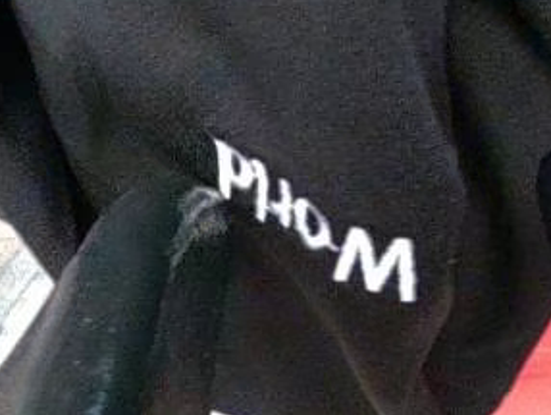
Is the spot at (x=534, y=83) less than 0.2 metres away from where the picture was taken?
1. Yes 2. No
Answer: 1
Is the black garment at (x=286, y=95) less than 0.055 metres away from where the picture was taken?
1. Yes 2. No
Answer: 2
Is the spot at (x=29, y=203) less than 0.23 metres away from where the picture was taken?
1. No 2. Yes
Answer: 2
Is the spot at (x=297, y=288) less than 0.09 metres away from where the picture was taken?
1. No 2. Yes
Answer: 1
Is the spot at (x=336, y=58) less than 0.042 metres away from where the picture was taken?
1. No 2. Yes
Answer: 1
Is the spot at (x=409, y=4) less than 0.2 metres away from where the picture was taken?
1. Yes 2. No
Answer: 1
